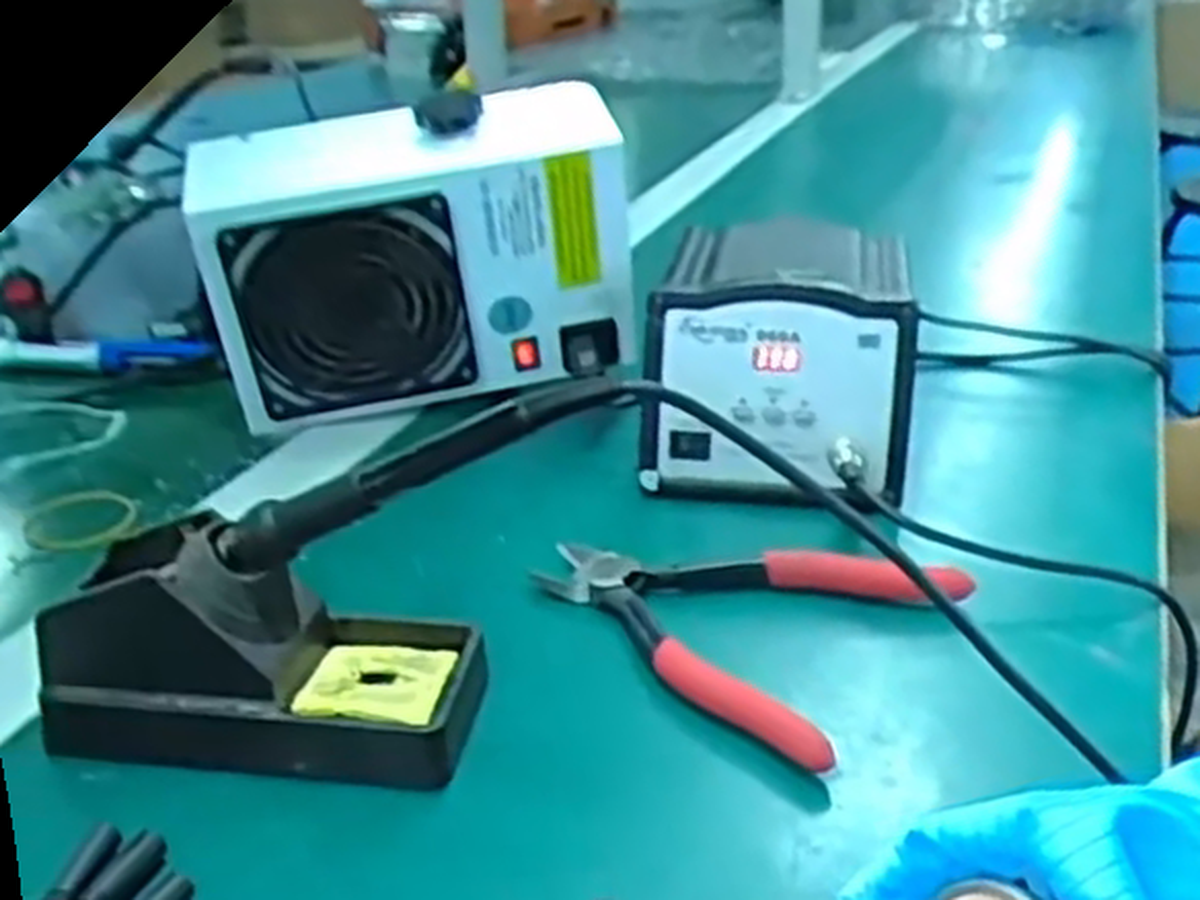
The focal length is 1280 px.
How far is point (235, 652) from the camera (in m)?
0.43
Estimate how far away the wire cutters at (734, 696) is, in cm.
53.5
